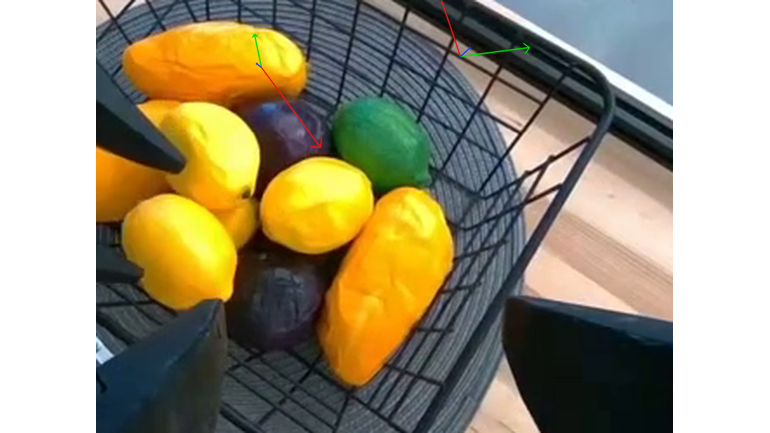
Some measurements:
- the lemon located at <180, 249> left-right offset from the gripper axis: left by 0.08m
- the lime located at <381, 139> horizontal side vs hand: right
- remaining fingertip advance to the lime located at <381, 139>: 0.24m
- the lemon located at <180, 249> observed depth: 0.28m
